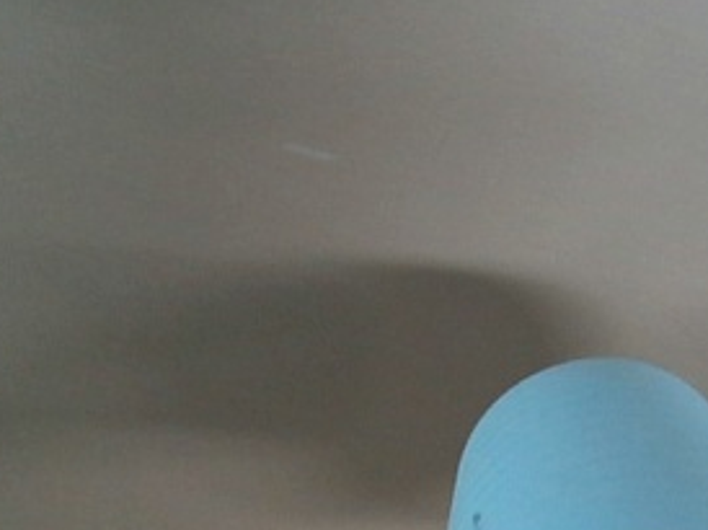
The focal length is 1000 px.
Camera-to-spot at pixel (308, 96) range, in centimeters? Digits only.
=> 23.7
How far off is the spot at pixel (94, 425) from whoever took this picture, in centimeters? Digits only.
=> 27.9
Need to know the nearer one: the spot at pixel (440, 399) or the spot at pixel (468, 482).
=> spot at pixel (468, 482)
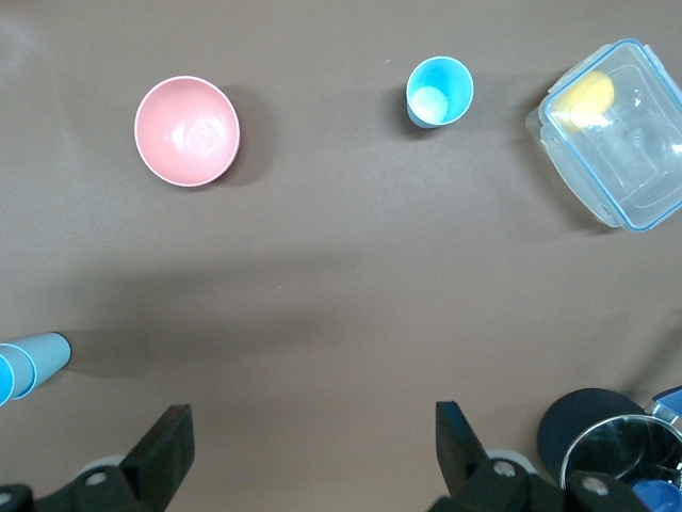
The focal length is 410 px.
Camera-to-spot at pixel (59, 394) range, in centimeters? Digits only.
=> 62.4
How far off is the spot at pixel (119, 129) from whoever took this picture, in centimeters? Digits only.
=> 56.8
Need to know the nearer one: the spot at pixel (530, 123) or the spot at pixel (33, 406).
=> spot at pixel (530, 123)
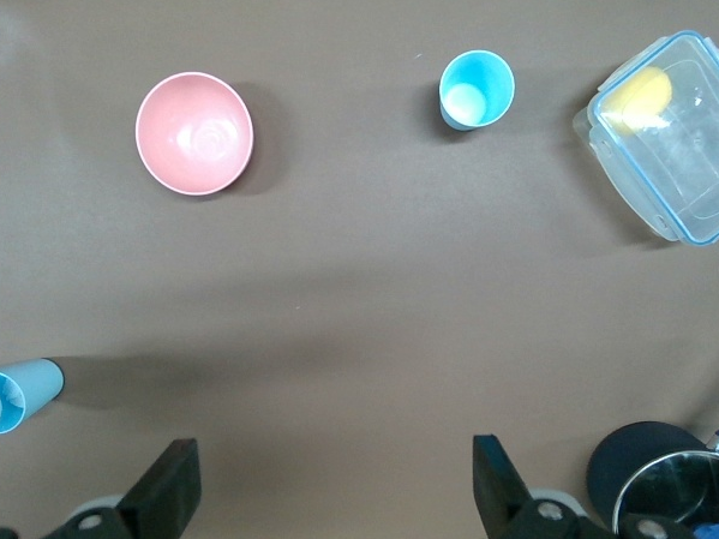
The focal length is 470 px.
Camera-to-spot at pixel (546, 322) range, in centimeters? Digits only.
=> 57.7
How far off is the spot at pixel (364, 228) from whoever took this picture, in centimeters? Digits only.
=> 57.6
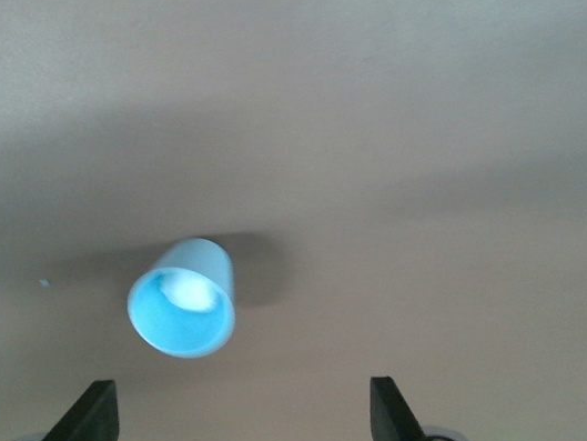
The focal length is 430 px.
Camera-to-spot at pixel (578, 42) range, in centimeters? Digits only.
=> 33.1
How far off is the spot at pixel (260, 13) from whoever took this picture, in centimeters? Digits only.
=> 31.9
